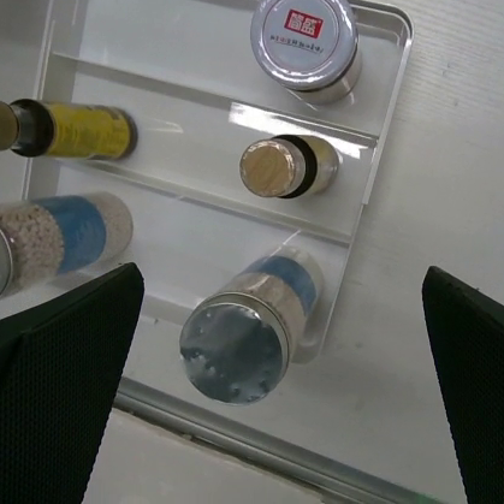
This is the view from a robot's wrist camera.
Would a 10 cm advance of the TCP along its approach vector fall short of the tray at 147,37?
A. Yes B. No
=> A
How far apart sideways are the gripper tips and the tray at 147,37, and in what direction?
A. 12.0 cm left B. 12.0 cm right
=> A
